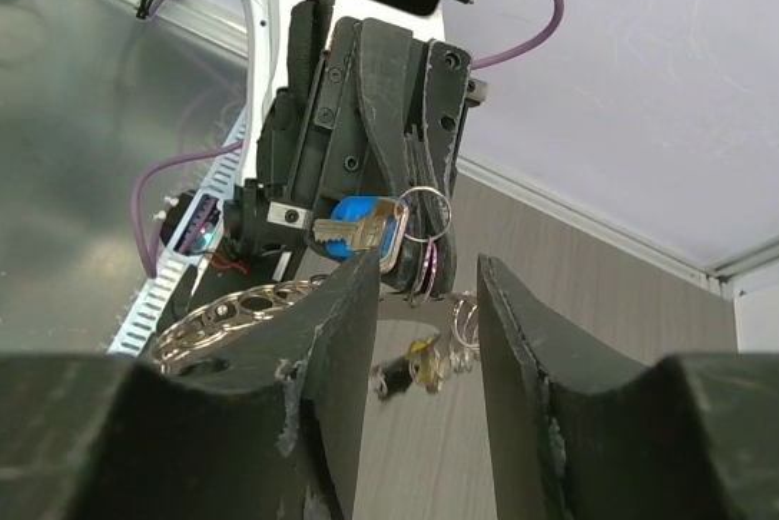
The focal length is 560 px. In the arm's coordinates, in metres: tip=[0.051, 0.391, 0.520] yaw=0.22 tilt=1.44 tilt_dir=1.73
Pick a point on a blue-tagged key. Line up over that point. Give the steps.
Blue-tagged key: pixel (363, 224)
Spot straight below the gripper: (392, 297)
Gap right in the image ≈ -0.006 m
Gap up in the image ≈ 0.033 m
Image right, in the arm's axes = (cos(yaw), sin(yaw)) = (cos(0.22), sin(0.22)) = (0.976, 0.218)
Image up, in the arm's axes = (-sin(yaw), cos(yaw)) = (-0.218, 0.976)
Move = gap right × image right + gap up × image up = -0.006 × (0.976, 0.218) + 0.033 × (-0.218, 0.976) = (-0.013, 0.031) m
Goal = tip + move = (0.051, 0.391) + (-0.013, 0.031) = (0.038, 0.422) m
Distance to move = √((-0.013)² + 0.031²) = 0.034 m
Lined up before moving (within 0.02 m)? 0.034 ≥ 0.02, so no
